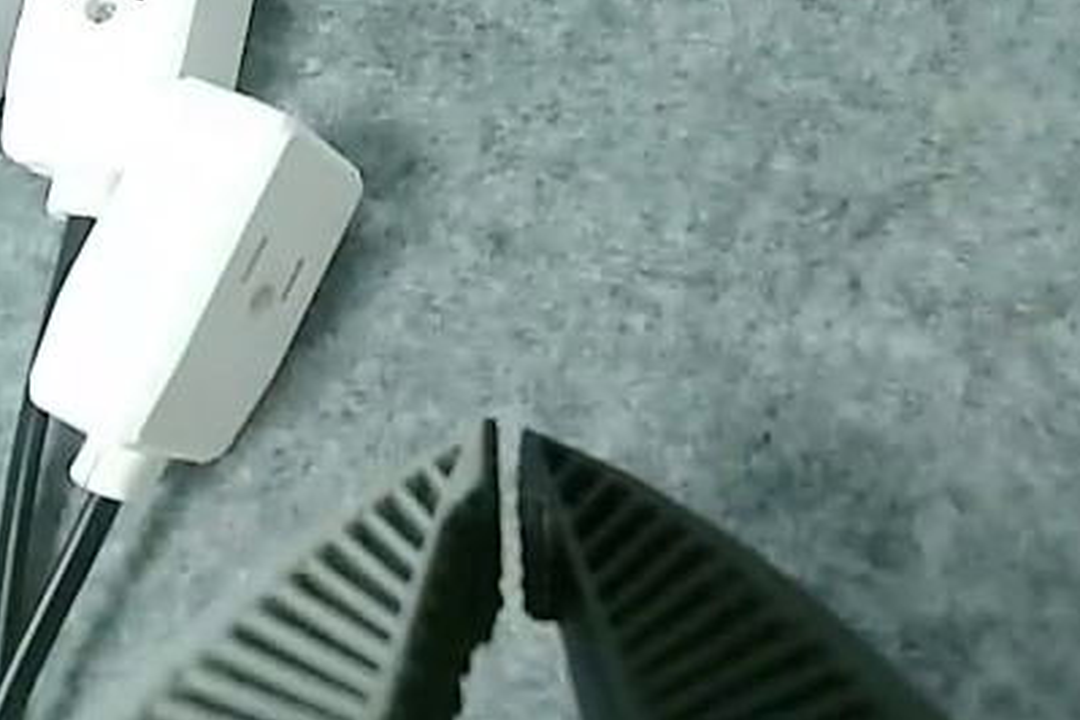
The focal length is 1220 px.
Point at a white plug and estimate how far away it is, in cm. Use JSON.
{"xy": [204, 261], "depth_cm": 16.1}
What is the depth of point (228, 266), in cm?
16.2
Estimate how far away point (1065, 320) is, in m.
0.168
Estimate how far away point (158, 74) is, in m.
0.186
